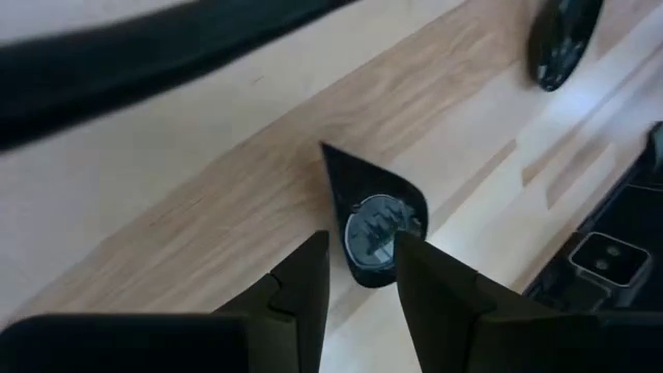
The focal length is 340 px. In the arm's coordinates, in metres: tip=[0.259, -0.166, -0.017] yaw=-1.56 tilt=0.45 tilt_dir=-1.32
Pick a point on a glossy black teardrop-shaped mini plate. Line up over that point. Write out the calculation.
Glossy black teardrop-shaped mini plate: pixel (375, 224)
Spot straight below the gripper: (312, 210)
Error right in the image ~ 0.027 m
Error up in the image ~ -0.008 m
Image right, in the arm's axes = (cos(yaw), sin(yaw)) = (cos(-1.56), sin(-1.56)) = (0.011, -1.000)
Image up, in the arm's axes = (-sin(yaw), cos(yaw)) = (1.000, 0.011)
Move = error right * image right + error up * image up = 0.027 * (0.011, -1.000) + (-0.008) * (1.000, 0.011) = (-0.008, -0.027) m
New position = tip + move = (0.259, -0.166) + (-0.008, -0.027) = (0.251, -0.193) m
Length of the move = sqrt((-0.008)**2 + (-0.027)**2) = 0.028 m
Lined up already (within 0.02 m)? 0.028 >= 0.02, so no
